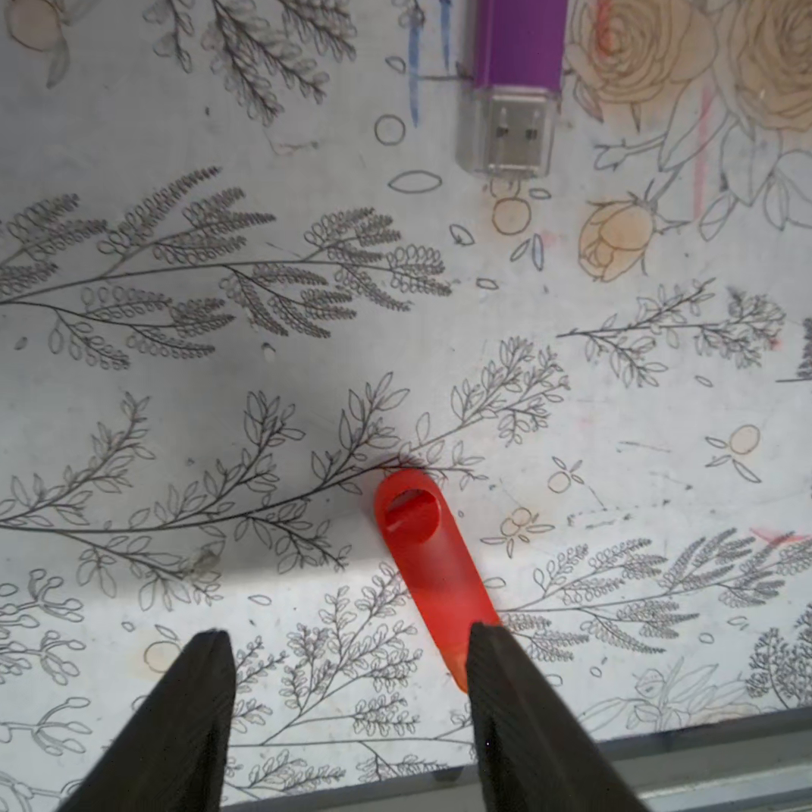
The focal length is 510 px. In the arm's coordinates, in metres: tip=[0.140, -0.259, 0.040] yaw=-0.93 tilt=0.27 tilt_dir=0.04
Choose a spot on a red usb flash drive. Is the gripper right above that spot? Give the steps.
Red usb flash drive: at (412, 510)
Where the gripper would land: (322, 553)
Offset right in the image ≈ 0.020 m
Offset up in the image ≈ 0.013 m
Image right, in the arm's axes = (cos(yaw), sin(yaw)) = (cos(-0.93), sin(-0.93)) = (0.598, -0.802)
Image up, in the arm's axes = (-sin(yaw), cos(yaw)) = (0.802, 0.598)
Move = offset right × image right + offset up × image up = 0.020 × (0.598, -0.802) + 0.013 × (0.802, 0.598) = (0.022, -0.008) m
Goal = tip + move = (0.140, -0.259) + (0.022, -0.008) = (0.162, -0.267) m
Distance to move = √(0.022² + (-0.008)²) = 0.023 m
Lined up (within 0.02 m)? 0.023 ≥ 0.02, so no
